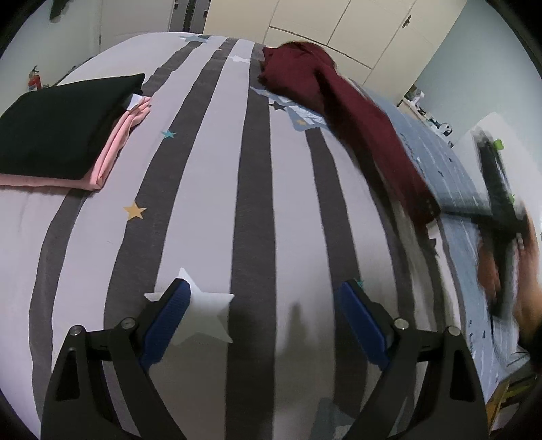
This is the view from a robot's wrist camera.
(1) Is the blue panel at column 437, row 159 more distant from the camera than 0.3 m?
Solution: Yes
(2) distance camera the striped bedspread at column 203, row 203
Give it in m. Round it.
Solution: 0.20 m
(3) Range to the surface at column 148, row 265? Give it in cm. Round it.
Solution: 16 cm
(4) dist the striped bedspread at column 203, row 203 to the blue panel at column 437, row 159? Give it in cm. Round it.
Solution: 89 cm
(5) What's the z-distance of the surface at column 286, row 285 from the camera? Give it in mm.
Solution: 189 mm
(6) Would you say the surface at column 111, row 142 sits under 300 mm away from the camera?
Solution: Yes
